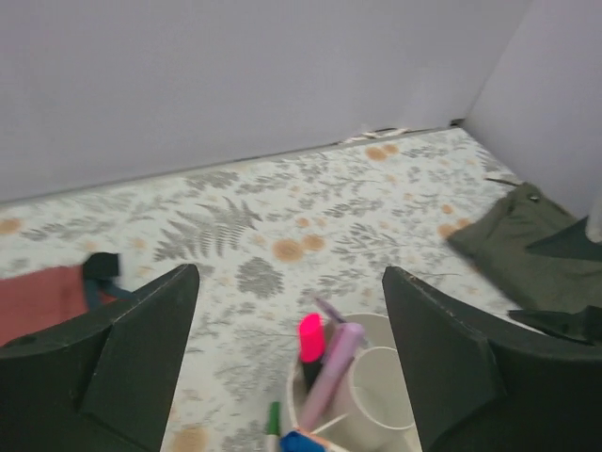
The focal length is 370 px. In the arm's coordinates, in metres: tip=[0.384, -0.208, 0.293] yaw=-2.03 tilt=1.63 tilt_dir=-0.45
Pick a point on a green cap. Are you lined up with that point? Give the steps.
Green cap: at (273, 428)
Spot straight below the gripper: (249, 442)
Offset right in the image ≈ 0.021 m
Offset up in the image ≈ 0.012 m
Image right, in the arm's axes = (cos(yaw), sin(yaw)) = (cos(-2.03), sin(-2.03)) = (-0.443, -0.896)
Image up, in the arm's axes = (-sin(yaw), cos(yaw)) = (0.896, -0.443)
Move = offset right · image right + offset up · image up = 0.021 · (-0.443, -0.896) + 0.012 · (0.896, -0.443) = (0.001, -0.024) m
Goal = tip + move = (0.384, -0.208) + (0.001, -0.024) = (0.385, -0.232) m
Distance to move = √(0.001² + (-0.024)²) = 0.024 m
Lined up (within 0.02 m)? 0.024 ≥ 0.02, so no
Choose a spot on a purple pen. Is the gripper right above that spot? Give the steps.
Purple pen: at (348, 338)
Spot straight below the gripper: (249, 442)
Offset right in the image ≈ 0.068 m
Offset up in the image ≈ 0.052 m
Image right, in the arm's axes = (cos(yaw), sin(yaw)) = (cos(-2.03), sin(-2.03)) = (-0.443, -0.896)
Image up, in the arm's axes = (-sin(yaw), cos(yaw)) = (0.896, -0.443)
Move = offset right · image right + offset up · image up = 0.068 · (-0.443, -0.896) + 0.052 · (0.896, -0.443) = (0.016, -0.084) m
Goal = tip + move = (0.384, -0.208) + (0.016, -0.084) = (0.400, -0.292) m
Distance to move = √(0.016² + (-0.084)²) = 0.086 m
Lined up (within 0.02 m)? 0.086 ≥ 0.02, so no
